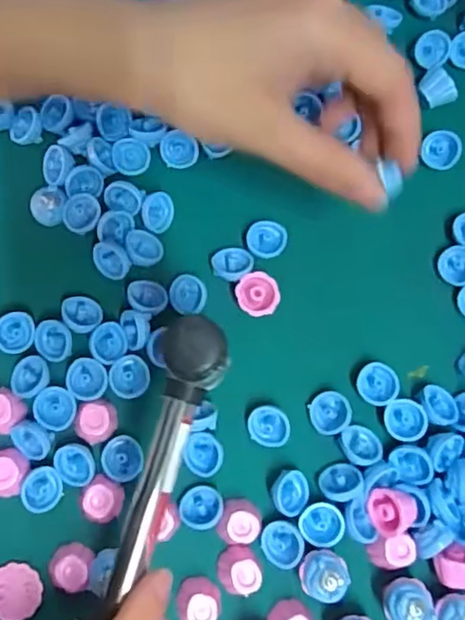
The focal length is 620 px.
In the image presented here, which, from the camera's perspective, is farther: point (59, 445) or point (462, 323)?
point (462, 323)

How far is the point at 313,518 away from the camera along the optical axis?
288 millimetres

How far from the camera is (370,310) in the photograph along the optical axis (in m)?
0.321

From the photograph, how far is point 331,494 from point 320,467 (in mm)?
14

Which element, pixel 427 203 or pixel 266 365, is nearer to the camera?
pixel 266 365

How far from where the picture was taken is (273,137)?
0.769ft

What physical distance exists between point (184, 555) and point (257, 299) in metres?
0.122

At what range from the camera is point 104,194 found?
0.986 feet

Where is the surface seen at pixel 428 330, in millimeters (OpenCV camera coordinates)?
(97, 10, 319)

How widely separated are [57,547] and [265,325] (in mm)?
141

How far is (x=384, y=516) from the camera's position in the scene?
281 millimetres

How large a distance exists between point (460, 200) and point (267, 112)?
149mm

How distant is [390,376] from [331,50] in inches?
6.00

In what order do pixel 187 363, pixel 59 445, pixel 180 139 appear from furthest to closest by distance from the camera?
pixel 180 139
pixel 59 445
pixel 187 363

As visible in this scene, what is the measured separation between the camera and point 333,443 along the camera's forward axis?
0.972 feet

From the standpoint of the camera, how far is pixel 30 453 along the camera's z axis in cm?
27.6

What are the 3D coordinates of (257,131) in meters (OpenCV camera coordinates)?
(0.009, -0.067, 0.233)

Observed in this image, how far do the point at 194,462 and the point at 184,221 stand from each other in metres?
0.117

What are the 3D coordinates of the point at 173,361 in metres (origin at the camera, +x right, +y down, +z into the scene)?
(-0.021, 0.018, 0.213)

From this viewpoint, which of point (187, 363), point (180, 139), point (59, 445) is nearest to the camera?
point (187, 363)

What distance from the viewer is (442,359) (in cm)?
31.5

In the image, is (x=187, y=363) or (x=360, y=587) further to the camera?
(x=360, y=587)

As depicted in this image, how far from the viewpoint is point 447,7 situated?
1.141ft
